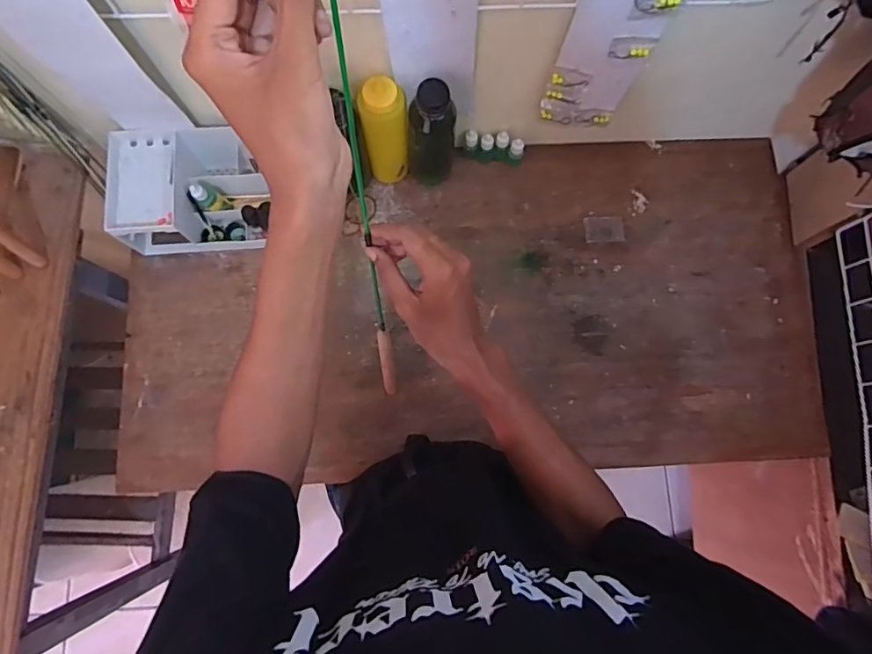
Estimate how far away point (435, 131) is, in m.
0.72
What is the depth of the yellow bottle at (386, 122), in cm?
74.3
